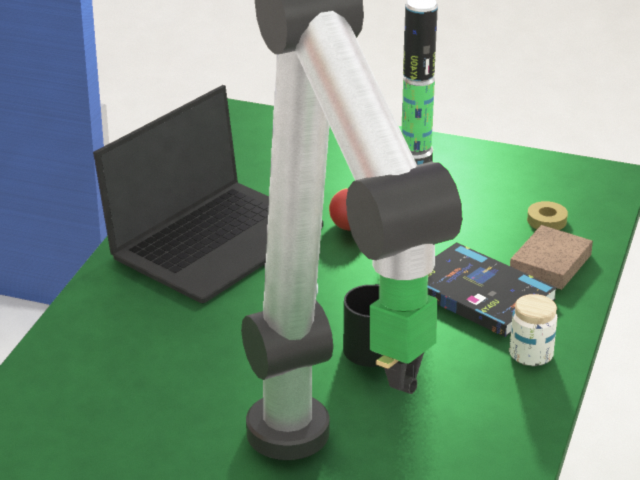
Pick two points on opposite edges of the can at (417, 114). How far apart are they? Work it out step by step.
Actual size ~ 5.0 cm
Edges: (402, 113), (432, 115)
Size in pixels = sqrt((432 - 402)**2 + (115 - 113)**2) = 30 px
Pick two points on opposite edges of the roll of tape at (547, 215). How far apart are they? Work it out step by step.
Actual size ~ 6.6 cm
Edges: (528, 214), (566, 216)
Size in pixels = sqrt((566 - 528)**2 + (216 - 214)**2) = 38 px
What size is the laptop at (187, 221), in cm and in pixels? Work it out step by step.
Actual size ~ 32.3 cm
Edges: (150, 123), (216, 295)
Size in pixels = sqrt((216 - 150)**2 + (295 - 123)**2) = 184 px
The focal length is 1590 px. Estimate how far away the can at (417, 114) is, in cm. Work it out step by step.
Depth = focal length * actual size / size in pixels = 1590 * 5.0 / 30 = 265.0 cm
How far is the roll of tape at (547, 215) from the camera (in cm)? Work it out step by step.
Depth = focal length * actual size / size in pixels = 1590 * 6.6 / 38 = 276.2 cm
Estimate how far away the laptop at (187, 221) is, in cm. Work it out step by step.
Depth = focal length * actual size / size in pixels = 1590 * 32.3 / 184 = 279.1 cm
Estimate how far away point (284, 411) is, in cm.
225.2
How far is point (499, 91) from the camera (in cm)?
499.8
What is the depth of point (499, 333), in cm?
252.9
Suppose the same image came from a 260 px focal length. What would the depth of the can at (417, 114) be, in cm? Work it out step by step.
Depth = focal length * actual size / size in pixels = 260 * 5.0 / 30 = 43.3 cm
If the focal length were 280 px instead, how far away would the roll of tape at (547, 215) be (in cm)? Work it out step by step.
Depth = focal length * actual size / size in pixels = 280 * 6.6 / 38 = 48.6 cm
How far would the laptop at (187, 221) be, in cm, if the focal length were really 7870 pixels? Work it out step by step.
Depth = focal length * actual size / size in pixels = 7870 * 32.3 / 184 = 1381.5 cm
